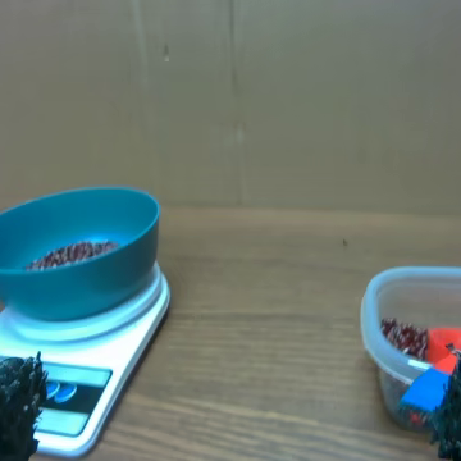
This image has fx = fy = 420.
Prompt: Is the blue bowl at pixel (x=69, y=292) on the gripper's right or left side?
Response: left

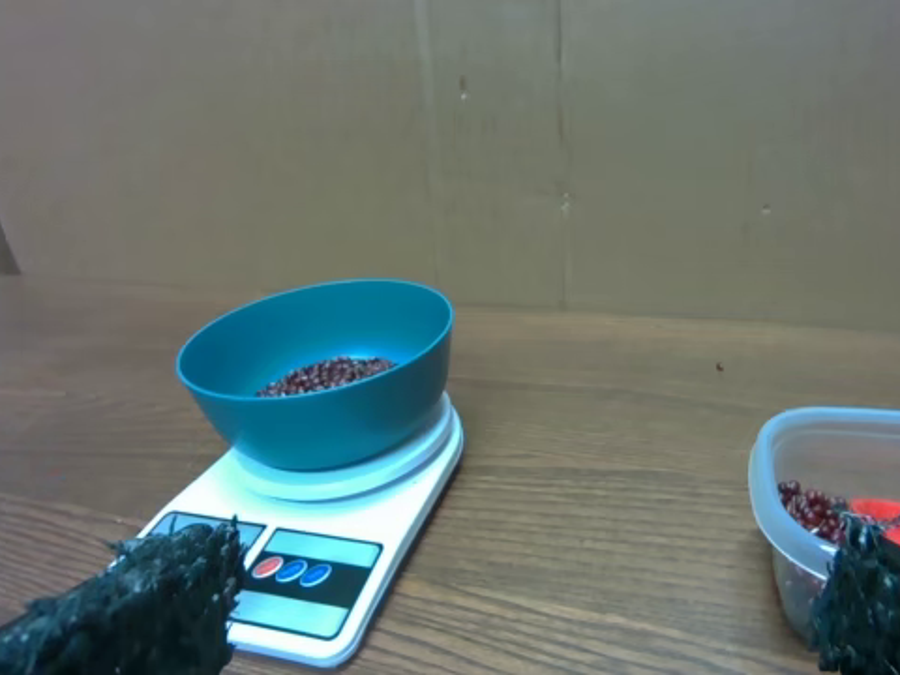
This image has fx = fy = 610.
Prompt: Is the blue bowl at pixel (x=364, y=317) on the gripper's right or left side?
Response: left

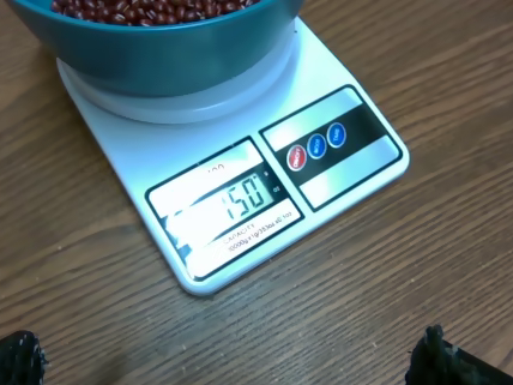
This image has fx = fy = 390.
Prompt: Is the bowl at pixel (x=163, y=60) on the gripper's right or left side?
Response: left

